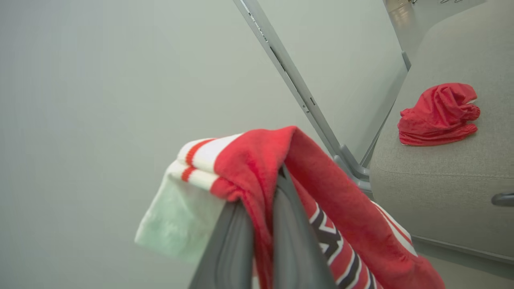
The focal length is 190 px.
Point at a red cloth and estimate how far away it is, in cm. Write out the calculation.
Location: (432, 125)
Endpoints: (432, 87), (443, 144)
Size in the image = √((443 - 432)² + (144 - 87)²) = 58 px
Actual size ≈ 13.1 cm
Distance = focal length × actual size / size in the image = 190 × 13.1 / 58 = 42.9 cm
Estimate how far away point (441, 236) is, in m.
0.46
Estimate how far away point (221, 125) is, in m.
0.55
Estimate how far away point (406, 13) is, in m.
2.93
